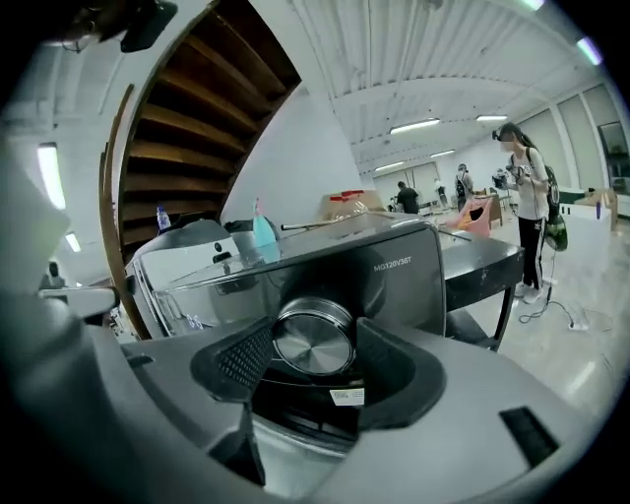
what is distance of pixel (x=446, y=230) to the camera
Approx. 0.968 m

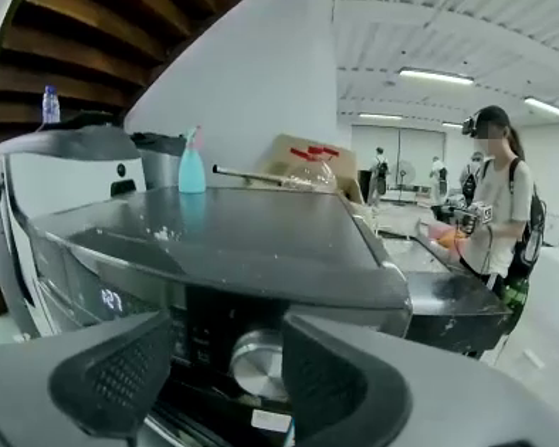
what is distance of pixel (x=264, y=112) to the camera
Approx. 1.535 m

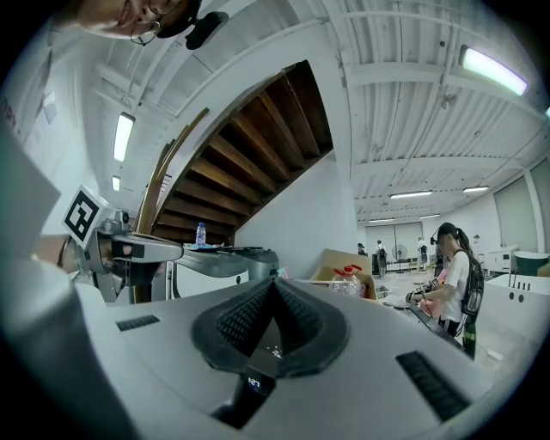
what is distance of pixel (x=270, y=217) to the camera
Approx. 1.954 m

